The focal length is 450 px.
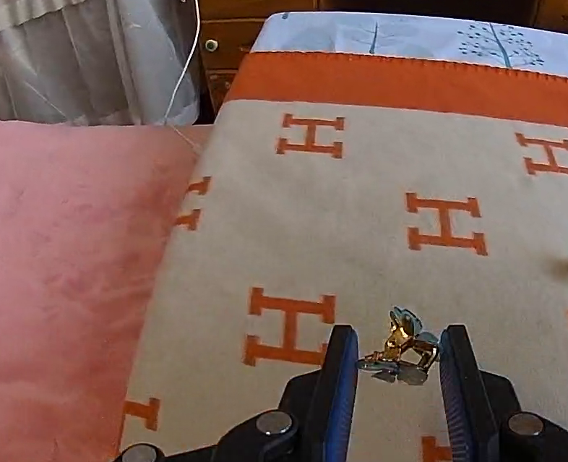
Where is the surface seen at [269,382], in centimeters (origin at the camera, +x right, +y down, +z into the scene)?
(-0.9, 7.3, 20.9)

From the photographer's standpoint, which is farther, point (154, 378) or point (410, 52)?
point (410, 52)

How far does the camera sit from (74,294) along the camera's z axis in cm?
41.5

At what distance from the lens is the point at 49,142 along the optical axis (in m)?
0.58

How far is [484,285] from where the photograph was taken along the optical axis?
0.22 meters

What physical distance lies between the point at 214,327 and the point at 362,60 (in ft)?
0.86

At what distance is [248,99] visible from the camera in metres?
0.35

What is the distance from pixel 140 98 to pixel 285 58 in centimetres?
87.3

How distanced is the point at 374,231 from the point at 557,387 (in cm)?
13.4

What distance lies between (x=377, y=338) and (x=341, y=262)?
49 millimetres

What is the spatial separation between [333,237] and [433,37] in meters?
0.26

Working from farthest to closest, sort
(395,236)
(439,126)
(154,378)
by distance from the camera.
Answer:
(439,126)
(395,236)
(154,378)

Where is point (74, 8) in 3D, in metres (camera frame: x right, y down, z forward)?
(-0.581, -0.556, 0.963)

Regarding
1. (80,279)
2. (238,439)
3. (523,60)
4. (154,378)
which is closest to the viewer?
(238,439)

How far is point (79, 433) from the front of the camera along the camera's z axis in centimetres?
32.8

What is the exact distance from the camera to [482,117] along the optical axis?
30.5 centimetres

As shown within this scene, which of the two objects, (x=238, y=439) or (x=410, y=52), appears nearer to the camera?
(x=238, y=439)

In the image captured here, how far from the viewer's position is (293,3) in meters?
0.95

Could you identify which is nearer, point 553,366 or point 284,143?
point 553,366

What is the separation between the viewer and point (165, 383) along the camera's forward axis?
0.709 ft

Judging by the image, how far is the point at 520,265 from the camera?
0.23m

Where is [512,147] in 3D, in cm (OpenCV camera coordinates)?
(16.1, -6.0, 28.2)

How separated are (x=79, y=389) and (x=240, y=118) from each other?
27.2 centimetres
